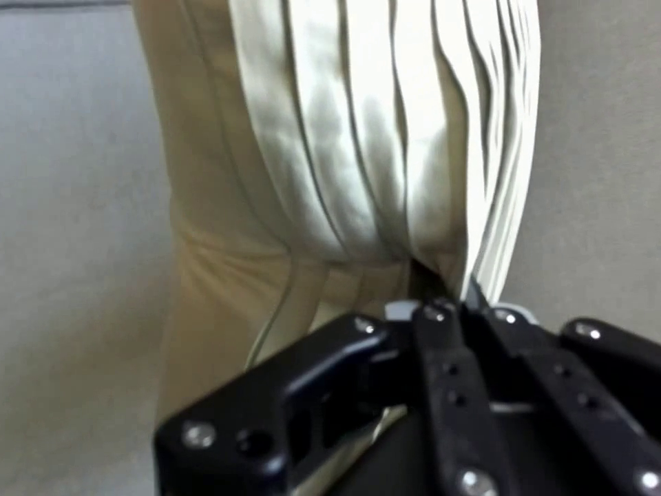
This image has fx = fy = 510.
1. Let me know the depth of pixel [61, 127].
0.519 metres
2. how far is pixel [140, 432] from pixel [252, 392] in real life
0.491 metres
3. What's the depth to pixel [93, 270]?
0.518 metres
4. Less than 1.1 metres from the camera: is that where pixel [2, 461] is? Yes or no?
yes
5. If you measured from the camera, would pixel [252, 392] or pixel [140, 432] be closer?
pixel [252, 392]
